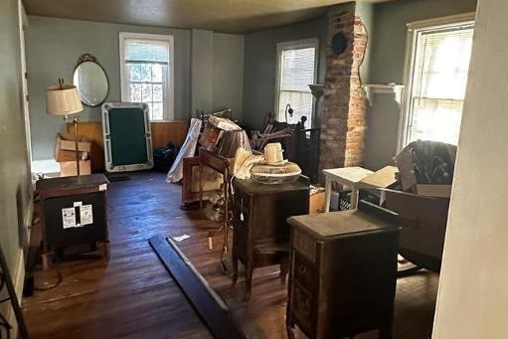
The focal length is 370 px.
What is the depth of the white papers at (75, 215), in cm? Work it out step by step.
Endpoints: (61, 215), (93, 215)
Actual size: about 25.9 cm
Size in the image = 93 - 61 = 32 px
Distance = focal length * actual size / size in the image = 370 * 25.9 / 32 = 299.5 cm
